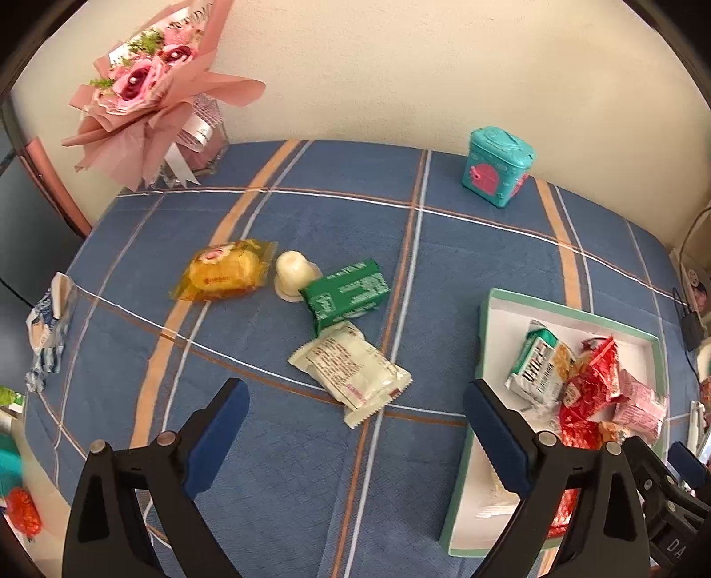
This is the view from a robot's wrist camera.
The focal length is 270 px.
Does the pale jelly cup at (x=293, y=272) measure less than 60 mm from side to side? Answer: yes
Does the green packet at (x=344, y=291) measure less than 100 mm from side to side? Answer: yes
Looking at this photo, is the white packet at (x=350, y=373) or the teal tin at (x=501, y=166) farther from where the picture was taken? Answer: the teal tin
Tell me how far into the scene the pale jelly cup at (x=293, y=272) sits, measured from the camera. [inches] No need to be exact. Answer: 10 in
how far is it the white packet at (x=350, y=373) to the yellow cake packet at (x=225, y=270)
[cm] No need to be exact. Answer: 15 cm
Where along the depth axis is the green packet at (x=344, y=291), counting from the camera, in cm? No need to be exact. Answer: 24 cm
